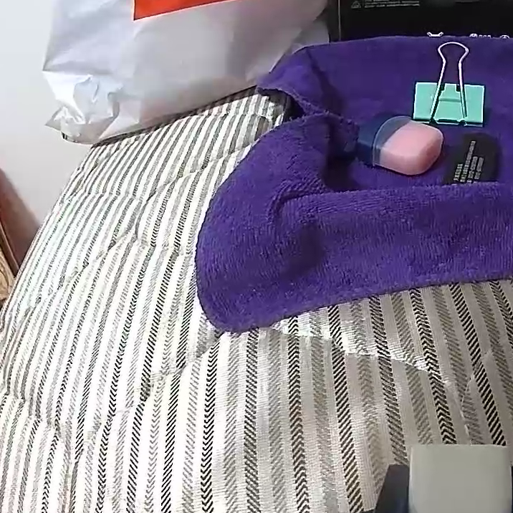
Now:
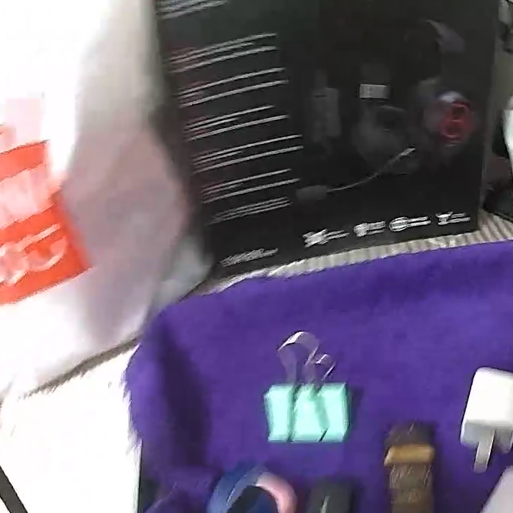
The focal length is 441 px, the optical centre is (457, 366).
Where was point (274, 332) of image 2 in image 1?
[412, 67]
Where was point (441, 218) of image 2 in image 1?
out of view
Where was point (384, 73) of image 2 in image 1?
out of view
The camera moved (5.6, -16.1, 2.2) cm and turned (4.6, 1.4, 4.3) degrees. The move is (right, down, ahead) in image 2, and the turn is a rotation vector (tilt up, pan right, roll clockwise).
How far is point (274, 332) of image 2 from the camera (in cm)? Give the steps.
Same point in image 1: (412, 67)
Lens distortion: too large to triangulate
Depth by eye ≈ 25.2 cm
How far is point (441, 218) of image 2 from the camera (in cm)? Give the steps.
Same point in image 1: out of view, so can't triangulate
Depth by eye ≈ 32.6 cm
